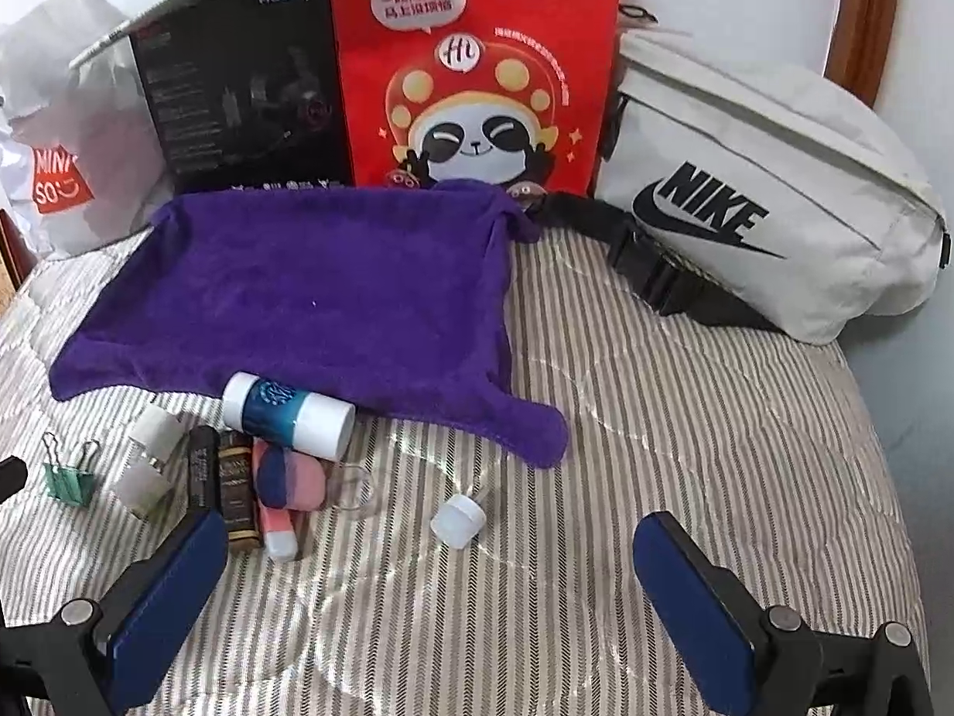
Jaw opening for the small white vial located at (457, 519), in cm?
About 2.5 cm, judging by the image.
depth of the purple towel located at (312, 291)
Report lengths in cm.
36.7 cm from the camera.
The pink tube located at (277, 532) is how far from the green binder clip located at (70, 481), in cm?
It comes to 17.1 cm.
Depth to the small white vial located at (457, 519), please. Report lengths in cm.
Estimated at 23.7 cm.
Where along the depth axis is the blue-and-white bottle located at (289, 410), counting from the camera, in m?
The depth is 0.260 m.
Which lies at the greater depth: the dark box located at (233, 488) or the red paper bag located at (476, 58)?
The red paper bag sits farther back.
